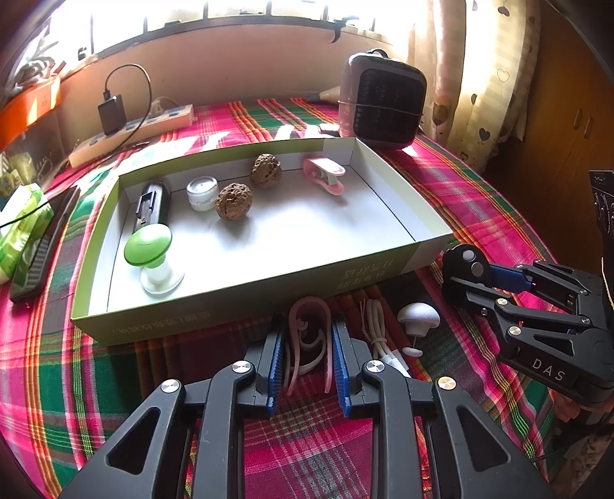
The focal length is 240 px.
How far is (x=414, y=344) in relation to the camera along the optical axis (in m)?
0.127

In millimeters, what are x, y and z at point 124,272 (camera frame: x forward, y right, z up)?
(132, -131, -8)

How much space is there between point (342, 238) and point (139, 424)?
164 millimetres

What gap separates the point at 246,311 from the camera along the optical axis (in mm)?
119

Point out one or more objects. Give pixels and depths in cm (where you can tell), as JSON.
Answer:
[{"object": "green tissue pack", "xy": [21, 230]}, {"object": "pink clip", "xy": [324, 175], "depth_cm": 19.6}, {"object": "pink ear hook", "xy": [309, 338], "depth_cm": 11.6}, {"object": "white cable", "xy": [378, 332]}, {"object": "dark flat bar", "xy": [42, 253]}, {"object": "small white jar", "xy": [202, 193], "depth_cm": 16.6}]

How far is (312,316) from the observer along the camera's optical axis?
126 millimetres

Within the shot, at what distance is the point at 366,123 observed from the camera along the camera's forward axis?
0.838 ft

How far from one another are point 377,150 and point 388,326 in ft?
0.821

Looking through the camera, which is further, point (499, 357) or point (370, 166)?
point (370, 166)

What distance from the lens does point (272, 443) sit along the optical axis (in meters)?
0.088

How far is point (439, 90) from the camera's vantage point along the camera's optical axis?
33.4 cm

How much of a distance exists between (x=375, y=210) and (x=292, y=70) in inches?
18.49

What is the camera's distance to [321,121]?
1.154 feet

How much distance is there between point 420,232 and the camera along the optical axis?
171mm

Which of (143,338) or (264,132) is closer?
(143,338)

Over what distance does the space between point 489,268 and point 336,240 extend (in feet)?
0.395

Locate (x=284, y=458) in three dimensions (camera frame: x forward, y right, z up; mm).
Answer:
(83, -11, -94)

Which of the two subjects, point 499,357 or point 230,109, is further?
point 230,109
